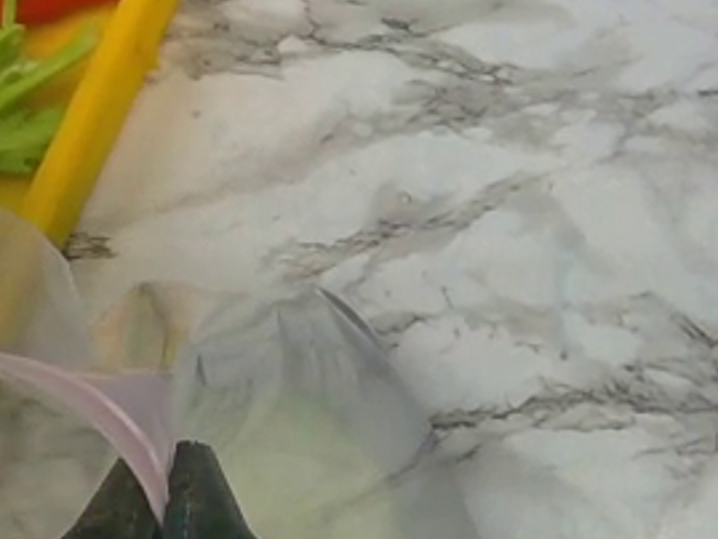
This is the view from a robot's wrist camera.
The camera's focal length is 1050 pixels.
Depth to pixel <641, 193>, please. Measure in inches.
19.3
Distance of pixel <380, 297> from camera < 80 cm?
yes
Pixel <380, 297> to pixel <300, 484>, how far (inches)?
3.8
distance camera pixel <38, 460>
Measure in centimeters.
47.1
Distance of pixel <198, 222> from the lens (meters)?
0.505
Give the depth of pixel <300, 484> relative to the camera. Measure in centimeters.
44.1
